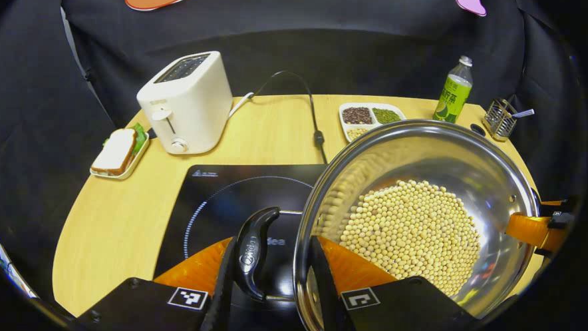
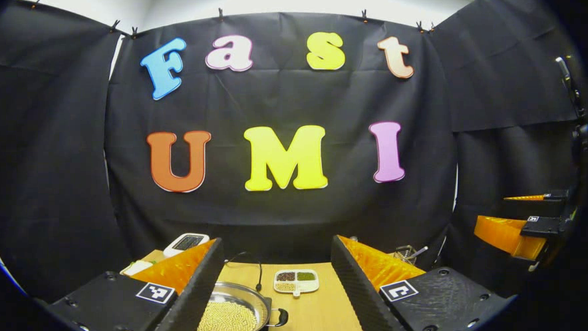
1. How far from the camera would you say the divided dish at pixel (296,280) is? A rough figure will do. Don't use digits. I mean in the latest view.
sixty-four centimetres
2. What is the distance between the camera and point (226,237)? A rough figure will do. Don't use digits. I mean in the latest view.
eighty-two centimetres
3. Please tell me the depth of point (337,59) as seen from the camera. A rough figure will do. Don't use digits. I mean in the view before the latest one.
forty-nine centimetres
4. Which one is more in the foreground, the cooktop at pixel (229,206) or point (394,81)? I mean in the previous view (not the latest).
the cooktop at pixel (229,206)
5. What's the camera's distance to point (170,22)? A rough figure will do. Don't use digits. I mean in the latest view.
eighty-one centimetres
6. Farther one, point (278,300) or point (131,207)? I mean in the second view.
point (131,207)
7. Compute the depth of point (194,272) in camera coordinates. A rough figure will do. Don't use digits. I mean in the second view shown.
nine centimetres
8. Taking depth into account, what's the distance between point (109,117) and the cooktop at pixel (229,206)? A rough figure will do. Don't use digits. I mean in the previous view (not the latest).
seventy centimetres
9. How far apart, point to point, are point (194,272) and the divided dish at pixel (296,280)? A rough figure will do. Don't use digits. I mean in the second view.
sixty-seven centimetres
